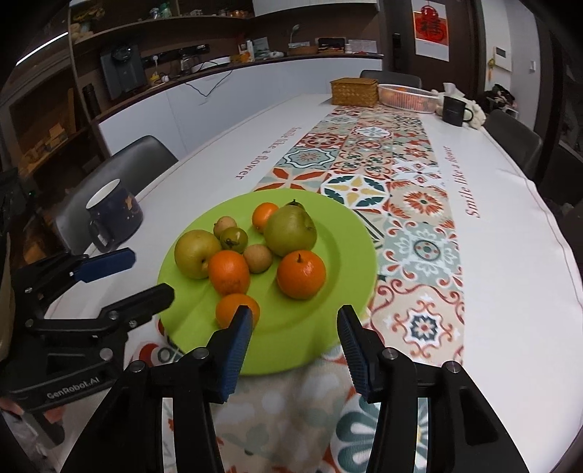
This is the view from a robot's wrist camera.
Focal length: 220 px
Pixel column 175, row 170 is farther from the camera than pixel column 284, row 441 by 33.6 cm.
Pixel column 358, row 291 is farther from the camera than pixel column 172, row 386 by 11.1 cm.
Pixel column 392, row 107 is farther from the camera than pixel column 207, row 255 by 46.0 cm.
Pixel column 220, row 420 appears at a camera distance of 12.9 cm.
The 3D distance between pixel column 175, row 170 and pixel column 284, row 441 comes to 54.1 cm.
